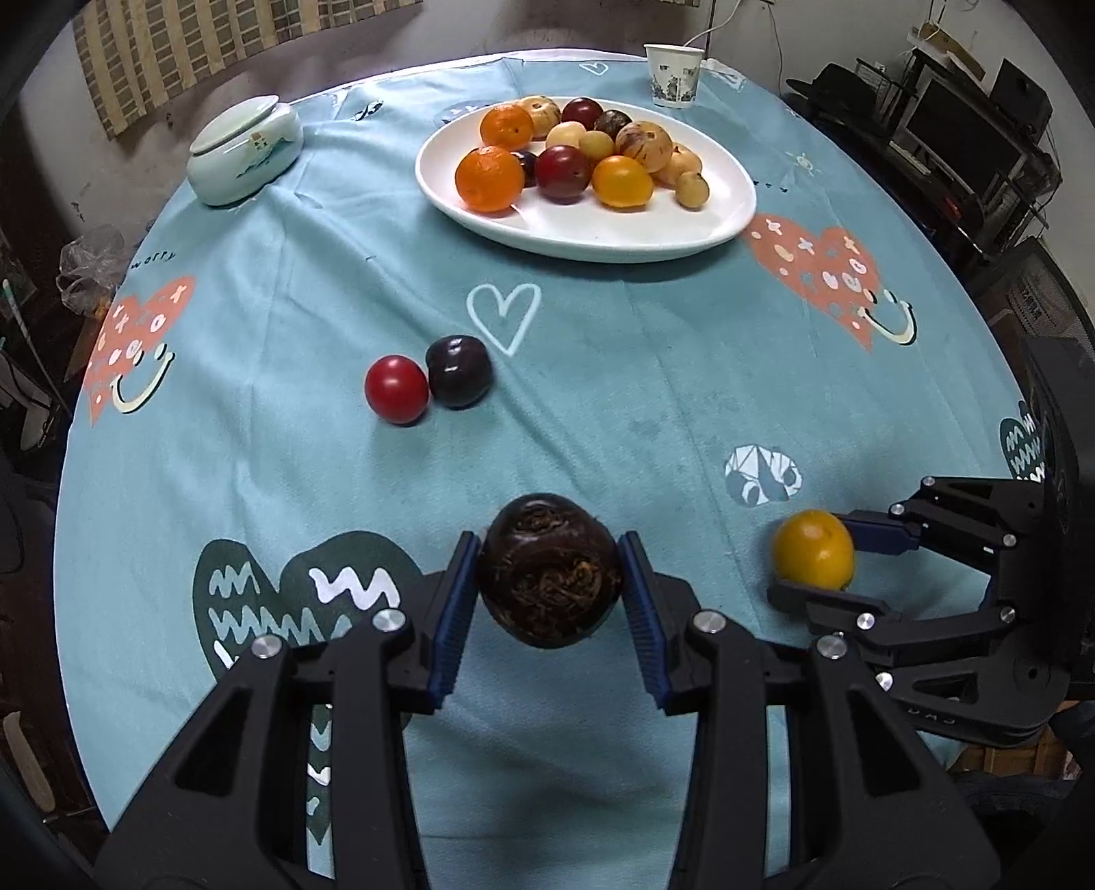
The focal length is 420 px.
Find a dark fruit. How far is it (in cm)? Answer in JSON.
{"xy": [549, 576], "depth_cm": 10.3}
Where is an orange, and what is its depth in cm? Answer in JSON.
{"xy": [812, 545], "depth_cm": 14.0}
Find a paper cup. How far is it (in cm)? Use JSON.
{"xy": [682, 91], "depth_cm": 35.0}
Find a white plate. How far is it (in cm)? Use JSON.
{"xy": [583, 230], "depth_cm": 25.1}
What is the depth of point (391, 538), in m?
0.172
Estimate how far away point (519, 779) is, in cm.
12.8
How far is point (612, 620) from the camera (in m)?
0.162
